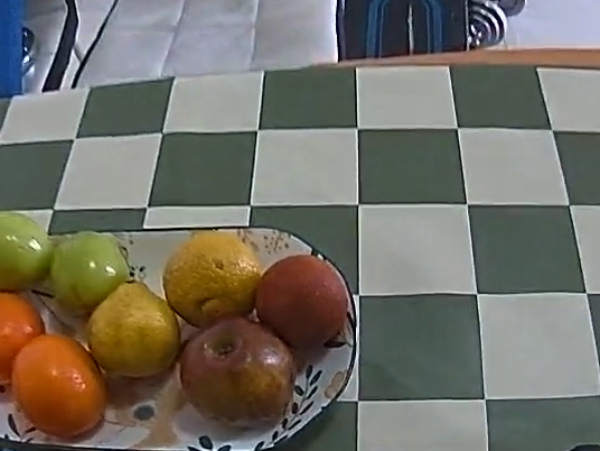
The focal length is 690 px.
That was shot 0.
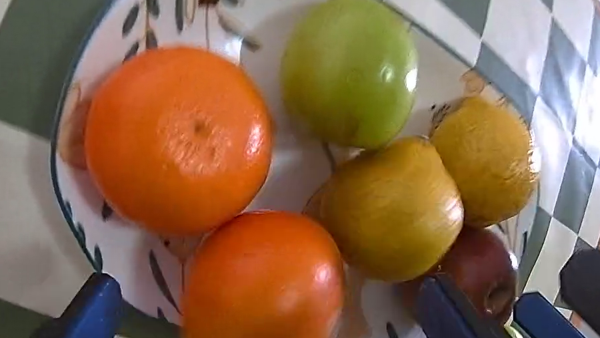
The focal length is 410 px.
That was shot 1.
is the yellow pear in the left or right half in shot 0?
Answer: left
